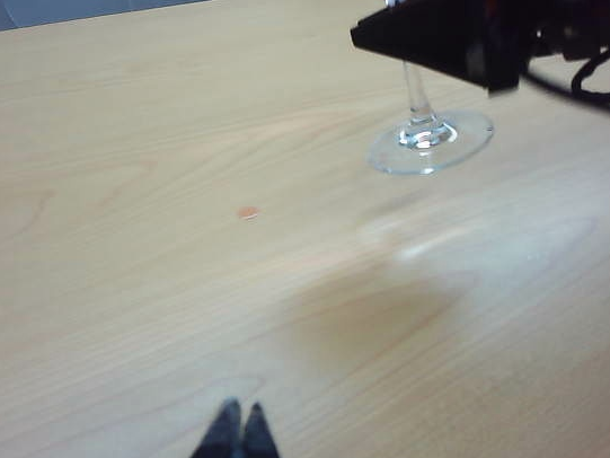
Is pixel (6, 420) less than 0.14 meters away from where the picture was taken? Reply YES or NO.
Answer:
NO
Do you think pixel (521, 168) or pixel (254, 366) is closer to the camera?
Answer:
pixel (254, 366)
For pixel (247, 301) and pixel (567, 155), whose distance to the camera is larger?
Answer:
pixel (567, 155)
